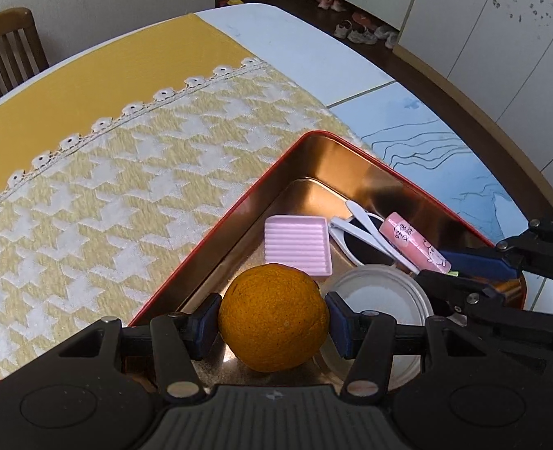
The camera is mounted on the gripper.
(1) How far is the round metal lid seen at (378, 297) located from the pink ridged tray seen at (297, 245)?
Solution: Around 6.2 cm.
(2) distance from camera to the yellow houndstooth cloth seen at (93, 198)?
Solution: I'd say 21.6 cm.
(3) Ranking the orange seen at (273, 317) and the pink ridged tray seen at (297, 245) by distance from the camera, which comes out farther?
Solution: The pink ridged tray, I'd say.
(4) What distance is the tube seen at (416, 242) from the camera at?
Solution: 18.2 cm, roughly.
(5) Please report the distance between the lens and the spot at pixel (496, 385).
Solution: The camera is 5.0 cm from the spot at pixel (496, 385).
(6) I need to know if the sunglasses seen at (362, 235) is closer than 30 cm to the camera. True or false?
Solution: true
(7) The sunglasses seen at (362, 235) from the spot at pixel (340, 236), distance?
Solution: Somewhere around 1.6 cm.
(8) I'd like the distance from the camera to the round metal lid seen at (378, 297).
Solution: That's 17.3 cm.
